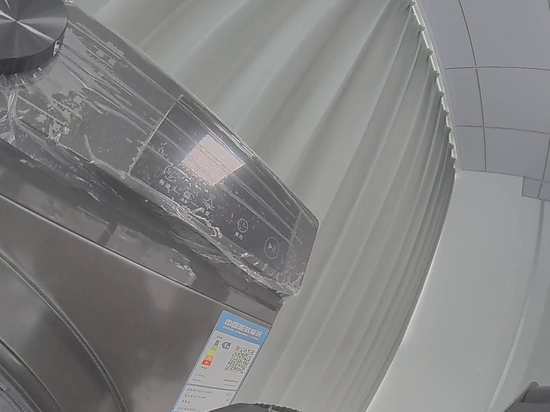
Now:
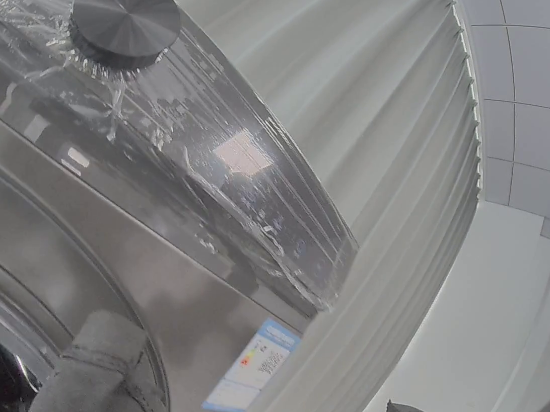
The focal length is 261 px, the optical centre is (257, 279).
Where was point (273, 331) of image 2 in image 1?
[233, 324]
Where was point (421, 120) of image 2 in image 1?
[383, 97]
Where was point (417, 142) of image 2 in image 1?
[383, 119]
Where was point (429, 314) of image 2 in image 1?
[423, 290]
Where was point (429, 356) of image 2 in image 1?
[430, 332]
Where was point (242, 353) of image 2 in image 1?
[201, 353]
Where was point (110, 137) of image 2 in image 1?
[10, 140]
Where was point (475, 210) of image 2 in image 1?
[453, 180]
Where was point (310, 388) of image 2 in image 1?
[314, 382]
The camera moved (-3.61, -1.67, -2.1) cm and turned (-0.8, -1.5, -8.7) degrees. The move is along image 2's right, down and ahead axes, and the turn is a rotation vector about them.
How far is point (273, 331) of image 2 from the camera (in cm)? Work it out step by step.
Match in image 1: (233, 324)
Lens distortion: small
Without the rotation = (233, 324) rotated by (0.8, 1.5, 8.7) degrees = (234, 317)
Shift in x = 234 - 273 = -39 px
Pixels from centre = 234 - 257 = -23 px
Depth = (focal length * move right - pixels from centre * move ahead) / shift = (261 * (-3.61) - (-23) * (-2.1)) / (-39) = (-942.21 - 48.3) / (-39) = -990.51 / (-39) = 25.4 cm
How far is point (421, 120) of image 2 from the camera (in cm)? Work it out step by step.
Match in image 1: (383, 97)
Lens distortion: too large to triangulate
Estimated depth ≈ 99.9 cm
